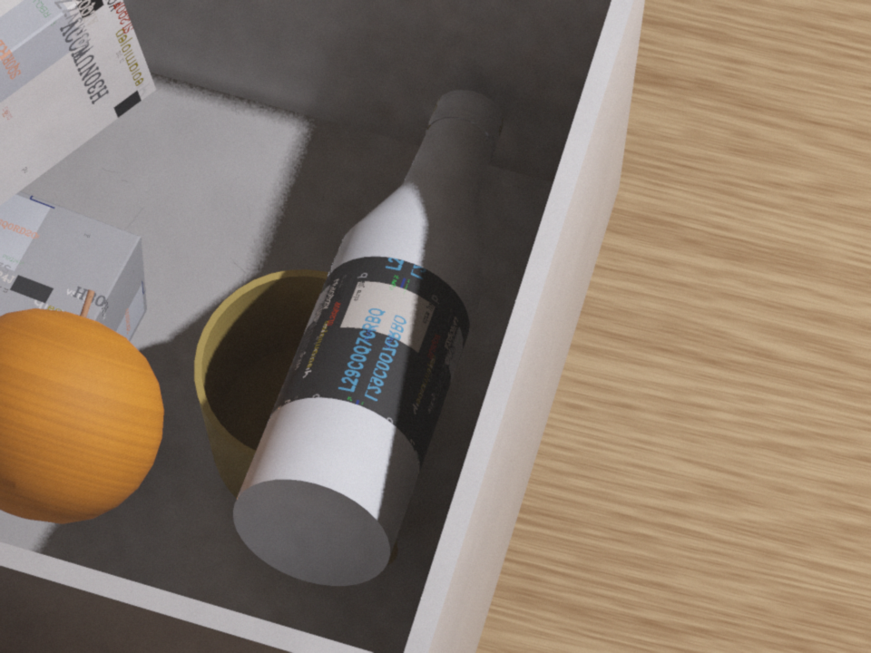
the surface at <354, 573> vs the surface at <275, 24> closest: The surface at <354, 573>
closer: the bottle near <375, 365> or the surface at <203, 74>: The bottle near <375, 365>
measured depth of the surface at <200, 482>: 114 centimeters
